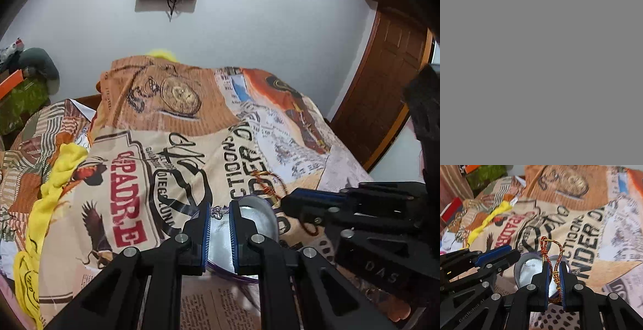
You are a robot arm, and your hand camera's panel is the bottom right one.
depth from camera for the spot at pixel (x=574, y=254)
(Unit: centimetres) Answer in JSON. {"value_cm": 22.0}
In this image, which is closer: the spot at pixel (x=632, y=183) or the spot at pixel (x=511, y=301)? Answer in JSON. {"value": "spot at pixel (x=511, y=301)"}
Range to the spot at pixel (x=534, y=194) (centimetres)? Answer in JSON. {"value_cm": 40.7}
